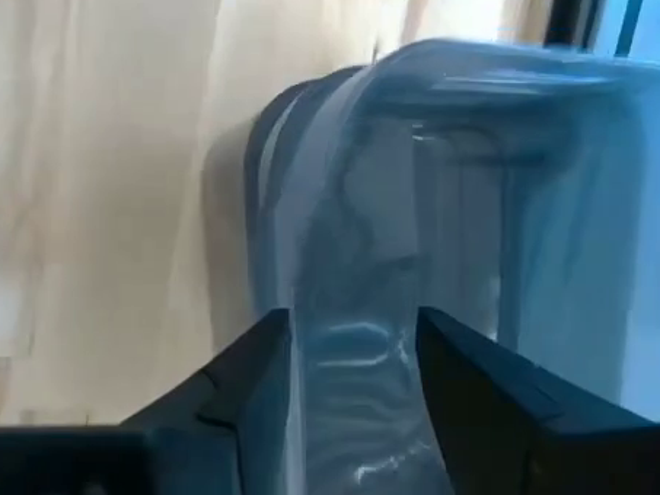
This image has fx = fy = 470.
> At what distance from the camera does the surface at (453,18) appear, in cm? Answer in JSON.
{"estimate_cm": 24.9}
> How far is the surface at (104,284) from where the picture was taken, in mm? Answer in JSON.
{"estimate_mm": 188}
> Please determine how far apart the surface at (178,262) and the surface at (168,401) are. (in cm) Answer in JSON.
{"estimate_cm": 14.5}
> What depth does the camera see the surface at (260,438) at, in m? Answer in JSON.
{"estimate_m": 0.068}
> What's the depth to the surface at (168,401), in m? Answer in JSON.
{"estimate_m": 0.063}
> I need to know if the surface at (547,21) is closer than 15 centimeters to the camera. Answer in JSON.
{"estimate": false}
